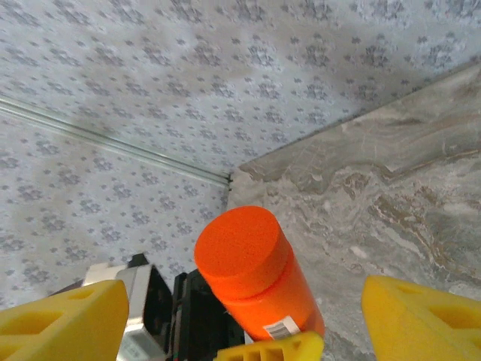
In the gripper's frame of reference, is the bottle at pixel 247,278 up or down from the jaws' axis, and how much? Down: 0.03 metres.
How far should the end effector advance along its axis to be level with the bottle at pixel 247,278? 0.04 metres.
